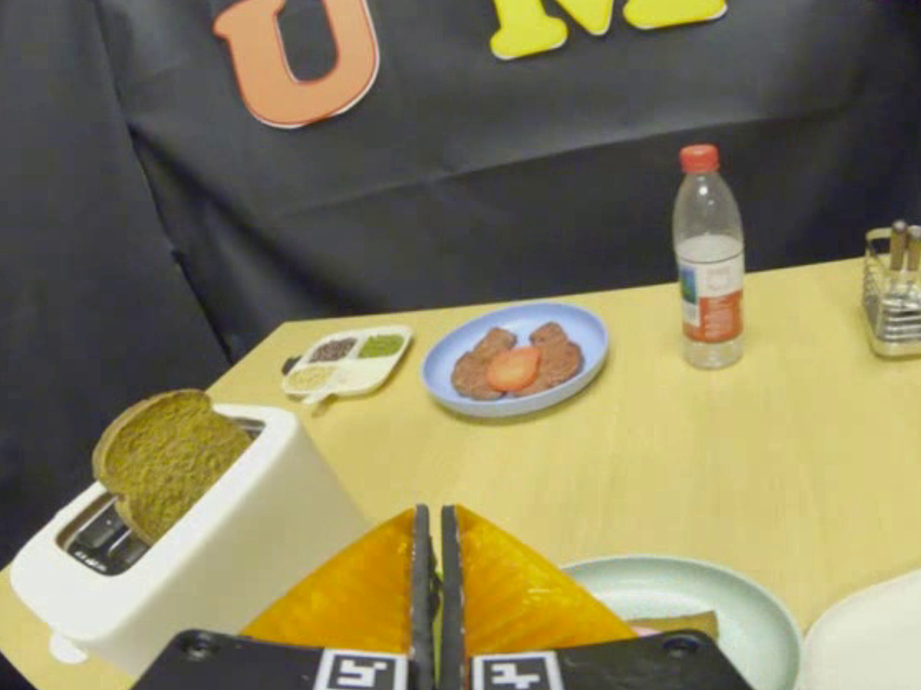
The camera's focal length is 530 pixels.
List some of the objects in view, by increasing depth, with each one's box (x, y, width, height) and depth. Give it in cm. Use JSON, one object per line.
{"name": "bread slice", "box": [92, 390, 158, 153], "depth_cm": 23.6}
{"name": "white toaster", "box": [10, 403, 357, 272], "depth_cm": 24.7}
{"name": "plastic bottle", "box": [672, 145, 71, 224], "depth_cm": 42.9}
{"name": "brown food piece", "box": [514, 336, 71, 61], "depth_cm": 54.0}
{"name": "blue plate", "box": [422, 301, 188, 117], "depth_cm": 60.6}

